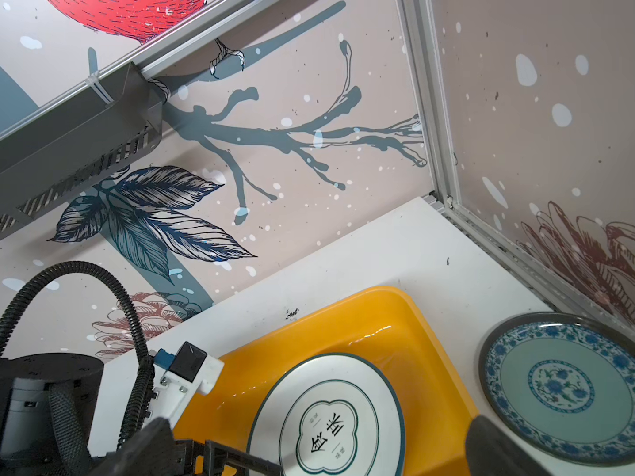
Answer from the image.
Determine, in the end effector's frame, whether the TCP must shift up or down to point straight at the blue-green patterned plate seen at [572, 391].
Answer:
down
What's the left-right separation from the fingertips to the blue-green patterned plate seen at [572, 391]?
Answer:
10.1 inches to the right
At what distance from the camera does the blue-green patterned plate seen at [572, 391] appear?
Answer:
11.9 inches
